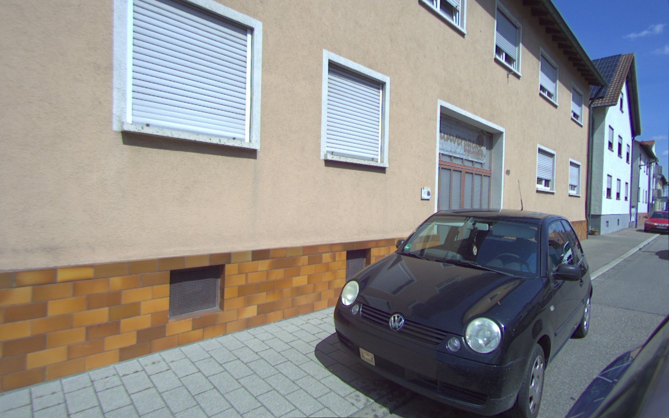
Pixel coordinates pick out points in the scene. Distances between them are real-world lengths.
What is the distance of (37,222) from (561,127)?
14.9 meters

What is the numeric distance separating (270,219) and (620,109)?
1025 inches

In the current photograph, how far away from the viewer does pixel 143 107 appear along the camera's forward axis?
319 centimetres

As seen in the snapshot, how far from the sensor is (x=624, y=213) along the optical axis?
23739mm

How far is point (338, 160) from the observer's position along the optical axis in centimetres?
482

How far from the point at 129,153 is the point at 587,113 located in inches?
727

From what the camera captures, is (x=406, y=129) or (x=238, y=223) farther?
(x=406, y=129)

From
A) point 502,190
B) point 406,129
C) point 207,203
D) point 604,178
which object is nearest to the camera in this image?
point 207,203

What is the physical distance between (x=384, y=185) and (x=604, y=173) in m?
19.2

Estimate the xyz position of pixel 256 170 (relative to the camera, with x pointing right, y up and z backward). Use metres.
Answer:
(-0.84, 0.38, -3.96)

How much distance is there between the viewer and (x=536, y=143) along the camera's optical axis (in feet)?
35.1

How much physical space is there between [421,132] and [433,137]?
42cm

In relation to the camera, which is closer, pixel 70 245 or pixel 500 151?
pixel 70 245

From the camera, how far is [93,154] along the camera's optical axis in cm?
290

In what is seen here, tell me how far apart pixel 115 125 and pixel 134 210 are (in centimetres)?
73

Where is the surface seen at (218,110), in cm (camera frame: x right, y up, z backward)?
(-119, 97, -370)

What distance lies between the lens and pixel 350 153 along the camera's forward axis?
5130 millimetres

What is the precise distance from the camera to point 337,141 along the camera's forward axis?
4.97m

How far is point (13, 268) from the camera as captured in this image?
2.53 m

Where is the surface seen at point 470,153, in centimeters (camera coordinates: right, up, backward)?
(333, 118, -821)

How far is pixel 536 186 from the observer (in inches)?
423

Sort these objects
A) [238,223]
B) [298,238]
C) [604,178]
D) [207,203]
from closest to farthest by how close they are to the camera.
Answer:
[207,203] → [238,223] → [298,238] → [604,178]

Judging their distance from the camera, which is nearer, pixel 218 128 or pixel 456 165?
pixel 218 128
